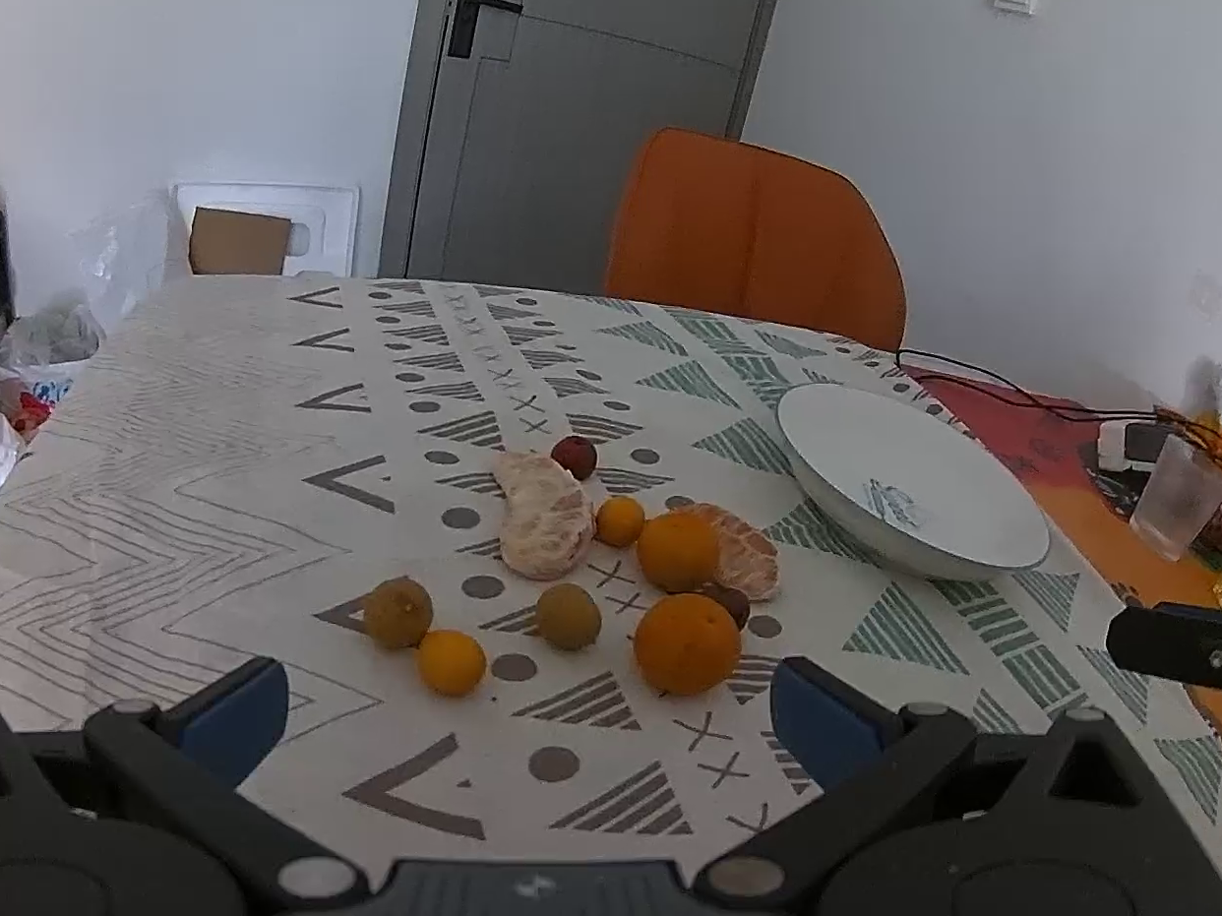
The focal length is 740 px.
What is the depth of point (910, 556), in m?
0.350
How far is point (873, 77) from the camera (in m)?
1.186
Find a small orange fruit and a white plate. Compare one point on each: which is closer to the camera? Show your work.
Small orange fruit: at (685, 642), depth: about 26.4 cm
White plate: at (892, 474), depth: about 45.3 cm
Comparison: 26.4 < 45.3
Closer to the camera: small orange fruit
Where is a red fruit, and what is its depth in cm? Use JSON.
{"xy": [570, 452], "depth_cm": 37.9}
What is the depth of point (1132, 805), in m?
0.062
